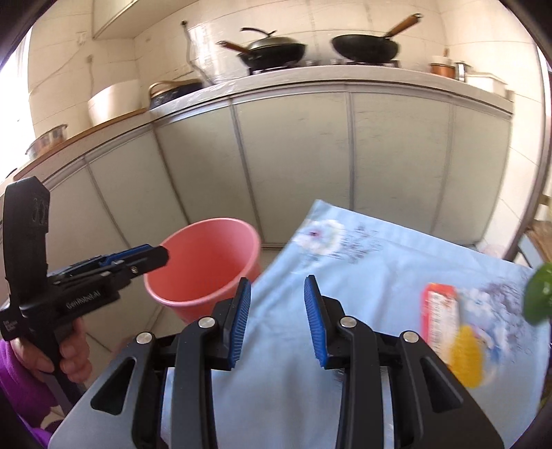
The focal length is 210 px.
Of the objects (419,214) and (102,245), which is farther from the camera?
(419,214)

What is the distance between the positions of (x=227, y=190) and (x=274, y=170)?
0.225 meters

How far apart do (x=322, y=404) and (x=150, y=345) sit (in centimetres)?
18.4

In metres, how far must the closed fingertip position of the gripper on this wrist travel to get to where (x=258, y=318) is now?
0.143

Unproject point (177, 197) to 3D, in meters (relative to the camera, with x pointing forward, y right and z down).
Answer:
(0.930, -0.474, -0.144)

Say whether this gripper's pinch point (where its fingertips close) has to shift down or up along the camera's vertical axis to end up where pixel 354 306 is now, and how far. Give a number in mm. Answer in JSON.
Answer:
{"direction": "down", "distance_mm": 62}

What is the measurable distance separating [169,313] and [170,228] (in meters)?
0.386

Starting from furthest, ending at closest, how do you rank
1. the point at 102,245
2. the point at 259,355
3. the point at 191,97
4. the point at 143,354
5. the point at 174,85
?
the point at 174,85 → the point at 191,97 → the point at 102,245 → the point at 259,355 → the point at 143,354

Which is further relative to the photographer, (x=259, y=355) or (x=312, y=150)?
(x=312, y=150)

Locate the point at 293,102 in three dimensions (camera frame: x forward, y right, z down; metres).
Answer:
(0.604, 0.054, -0.407)

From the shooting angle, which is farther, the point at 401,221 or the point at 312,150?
the point at 401,221

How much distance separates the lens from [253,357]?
20.7 centimetres

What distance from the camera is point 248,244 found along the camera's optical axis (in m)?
0.410

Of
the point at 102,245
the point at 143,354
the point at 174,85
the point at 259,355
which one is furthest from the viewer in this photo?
the point at 174,85

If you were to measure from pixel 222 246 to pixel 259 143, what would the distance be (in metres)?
0.428

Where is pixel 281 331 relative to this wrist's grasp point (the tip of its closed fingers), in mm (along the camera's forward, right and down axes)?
(102, 5, 86)

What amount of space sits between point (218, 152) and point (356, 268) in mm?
679

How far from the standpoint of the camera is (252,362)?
202 millimetres

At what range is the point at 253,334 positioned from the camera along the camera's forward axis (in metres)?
0.230

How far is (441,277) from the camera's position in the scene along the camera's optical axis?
23.3 cm

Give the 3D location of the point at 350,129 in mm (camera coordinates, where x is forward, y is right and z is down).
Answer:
(621, 243, -326)

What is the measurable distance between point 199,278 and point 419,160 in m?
0.804

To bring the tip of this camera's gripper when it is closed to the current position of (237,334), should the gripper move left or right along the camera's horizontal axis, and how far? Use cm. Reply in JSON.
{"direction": "left", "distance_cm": 1.8}

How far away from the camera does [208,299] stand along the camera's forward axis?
0.267 meters

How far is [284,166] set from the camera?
754mm

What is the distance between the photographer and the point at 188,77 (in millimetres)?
1041

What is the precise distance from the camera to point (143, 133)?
0.676 meters
